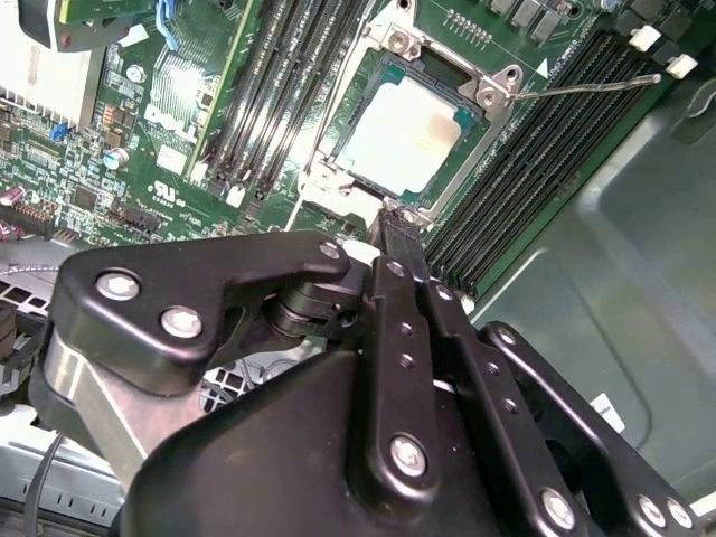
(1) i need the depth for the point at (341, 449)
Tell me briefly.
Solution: The estimated depth of the point at (341, 449) from the camera is 68 mm.
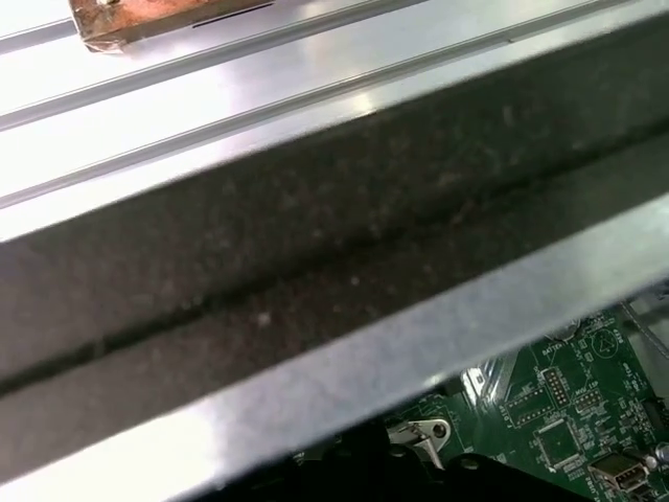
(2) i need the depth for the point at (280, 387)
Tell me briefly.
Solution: The estimated depth of the point at (280, 387) from the camera is 26 mm.
